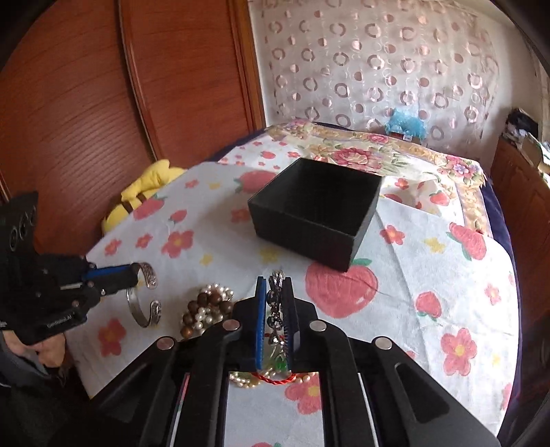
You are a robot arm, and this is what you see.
How far from the camera would you say the spot at [171, 99] is? Measure in centimeters.
75.1 centimetres from the camera.
Can you measure the spot at [355, 253] to the spot at [246, 107]? Measure in centimeters.
That's roughly 129.7 centimetres.
I'm trying to tell which is farther from the camera, the spot at [174, 65] or the spot at [355, 253].
The spot at [174, 65] is further.
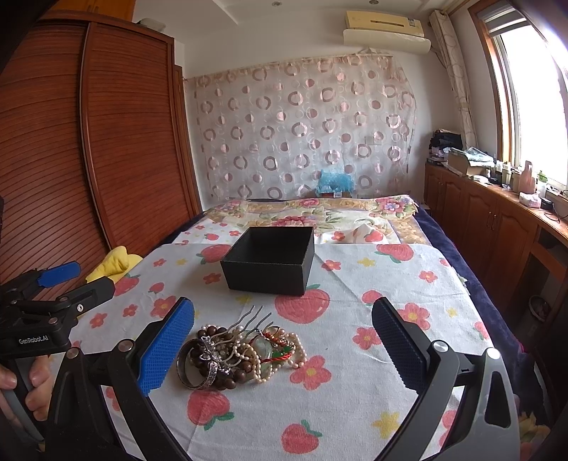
How far from the camera would you say the spot at [203, 372] is? Measure in centimeters.
20.0 centimetres from the camera.
Can you measure the spot at [316, 117] to the spot at [408, 256]? Measure in centimeters.
That's roughly 189.3 centimetres.
I'm trying to tell which is farther from the camera, the spot at [153, 107] or the spot at [320, 183].
The spot at [320, 183] is further.
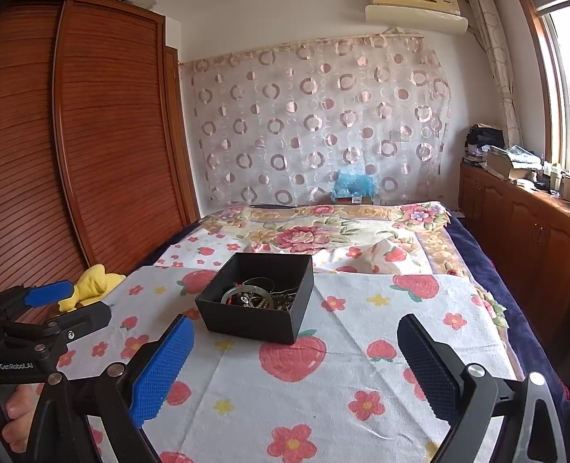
How far from the camera would you say the spot at [252, 435] is? Measure in centimeters.
17.6 centimetres from the camera.
Can you measure the spot at [345, 303] to the spot at [487, 173]? Measure in centimeters.
That's roughly 174.7 centimetres.
I'm trying to tell which is farther from the camera, the spot at [343, 230] or the spot at [187, 203].
The spot at [187, 203] is further.
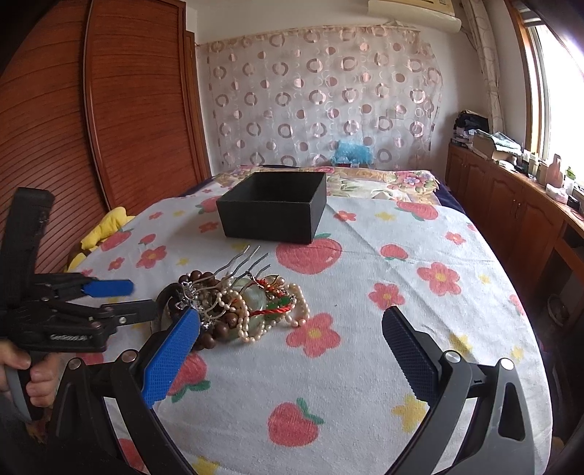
How far from the camera would you say the spot at [344, 230] is? Measure in centimeters.
30.4 centimetres from the camera.
Can you measure the spot at [463, 316] to the spot at [233, 138]? Measure in centimeters.
That's roughly 236.9 centimetres.
I'm trying to tell which is farther from the camera, the spot at [440, 118] or the spot at [233, 138].
The spot at [233, 138] is further.
